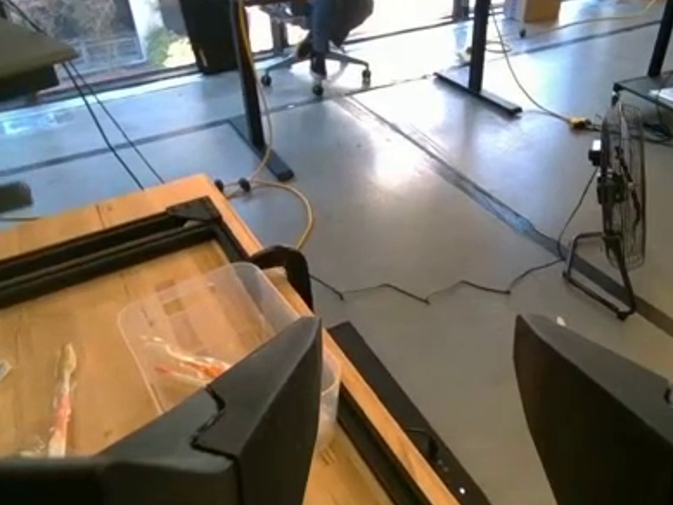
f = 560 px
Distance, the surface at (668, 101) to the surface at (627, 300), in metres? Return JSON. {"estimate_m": 1.54}
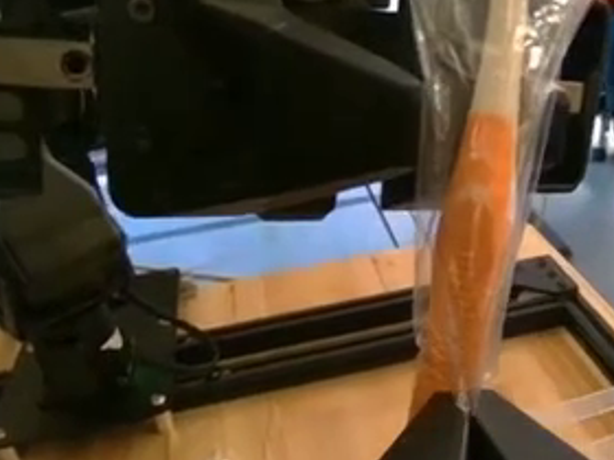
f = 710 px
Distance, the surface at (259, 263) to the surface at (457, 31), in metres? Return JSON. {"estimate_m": 2.54}
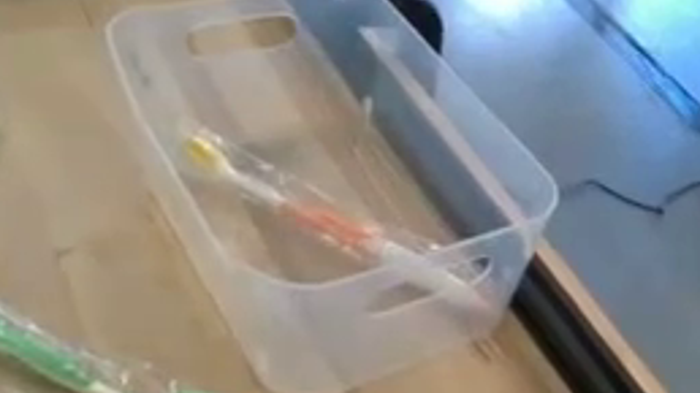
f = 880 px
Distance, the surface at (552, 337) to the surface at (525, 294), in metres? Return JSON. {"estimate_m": 0.03}
